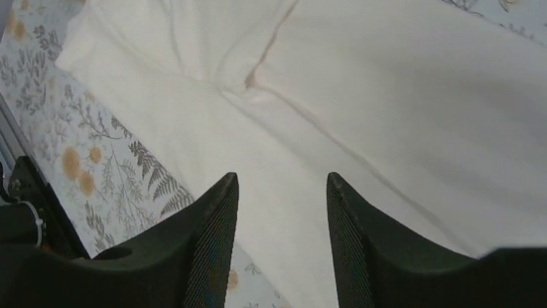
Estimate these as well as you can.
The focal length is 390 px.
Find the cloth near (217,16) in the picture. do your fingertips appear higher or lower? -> lower
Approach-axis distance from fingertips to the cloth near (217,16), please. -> 20.4 centimeters
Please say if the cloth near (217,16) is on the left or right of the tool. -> left
